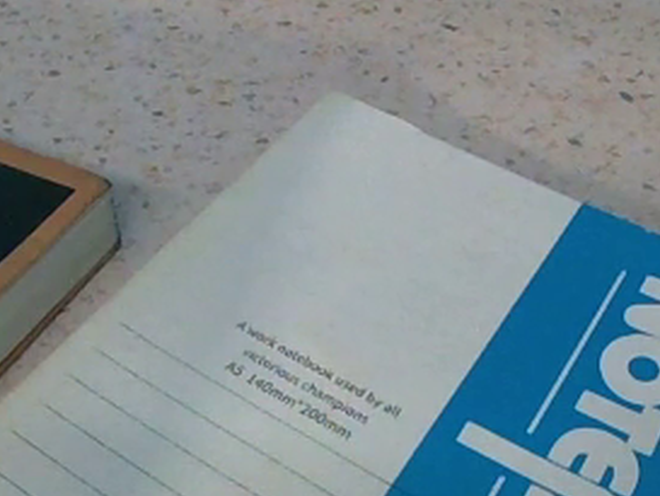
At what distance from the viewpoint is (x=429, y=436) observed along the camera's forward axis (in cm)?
19.1

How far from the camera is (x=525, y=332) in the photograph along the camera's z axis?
208 mm

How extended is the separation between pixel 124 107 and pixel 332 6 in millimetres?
75

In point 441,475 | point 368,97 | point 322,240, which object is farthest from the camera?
point 368,97

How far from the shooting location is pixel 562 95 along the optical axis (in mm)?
266

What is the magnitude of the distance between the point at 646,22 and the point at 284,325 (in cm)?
16.0

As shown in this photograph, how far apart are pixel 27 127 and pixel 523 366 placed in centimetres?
14.6

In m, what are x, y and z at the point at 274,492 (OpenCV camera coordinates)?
(-0.011, 0.047, 0.185)

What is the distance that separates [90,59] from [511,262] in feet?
0.449

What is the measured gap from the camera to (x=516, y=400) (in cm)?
19.6

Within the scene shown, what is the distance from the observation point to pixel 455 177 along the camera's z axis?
24.3cm

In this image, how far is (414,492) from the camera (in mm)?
183

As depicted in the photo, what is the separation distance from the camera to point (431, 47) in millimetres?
281

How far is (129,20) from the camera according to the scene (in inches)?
11.40

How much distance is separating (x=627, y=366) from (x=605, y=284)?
2.3cm

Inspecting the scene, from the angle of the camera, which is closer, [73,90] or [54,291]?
[54,291]

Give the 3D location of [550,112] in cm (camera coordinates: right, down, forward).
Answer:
(6.2, -3.8, 26.1)

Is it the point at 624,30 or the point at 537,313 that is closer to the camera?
the point at 537,313

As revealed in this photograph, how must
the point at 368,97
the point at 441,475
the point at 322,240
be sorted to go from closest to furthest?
1. the point at 441,475
2. the point at 322,240
3. the point at 368,97

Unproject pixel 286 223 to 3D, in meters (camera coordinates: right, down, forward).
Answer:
(-0.010, -0.006, 0.232)

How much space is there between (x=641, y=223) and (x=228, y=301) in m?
0.103

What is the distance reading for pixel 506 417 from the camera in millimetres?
194
